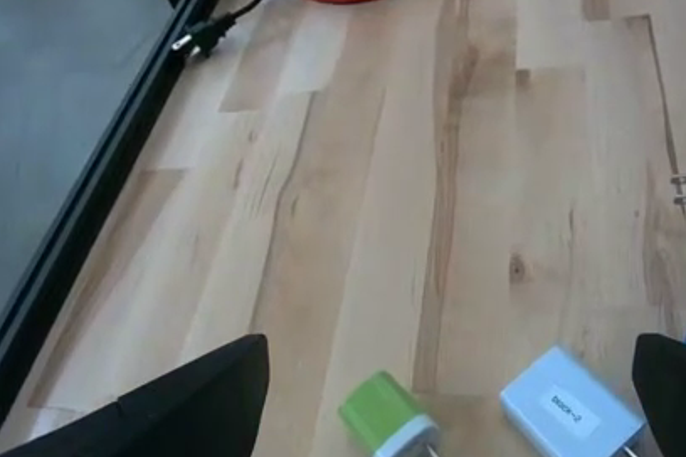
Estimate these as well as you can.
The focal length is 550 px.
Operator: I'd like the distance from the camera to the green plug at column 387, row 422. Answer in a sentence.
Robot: I'd estimate 22.4cm.
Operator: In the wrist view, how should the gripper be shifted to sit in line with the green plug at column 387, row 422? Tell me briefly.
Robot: 1.8cm to the left and 8.5cm down, then it's aligned.
